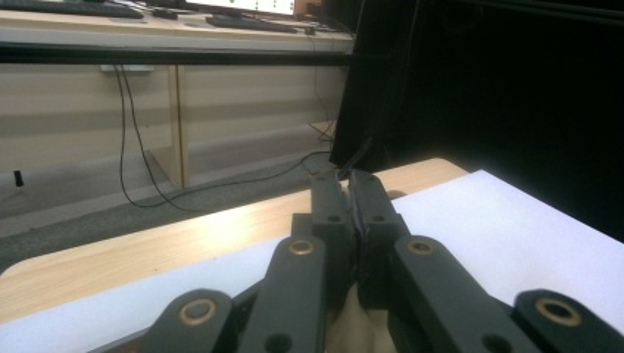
lens-to-spot at pixel (387, 159) distance ... 65.7 inches
the spot at pixel (518, 53) → the spot at pixel (89, 333) length ... 56.5 inches
estimated 3D distance, the spot at pixel (217, 287) to the spot at pixel (295, 112) ... 59.4 inches
the spot at pixel (518, 53) vs the spot at pixel (295, 112) farther ... The spot at pixel (295, 112)
distance the spot at pixel (40, 106) to the spot at pixel (264, 119) ... 35.6 inches
sensor-to-spot at pixel (40, 106) distance ... 40.5 inches
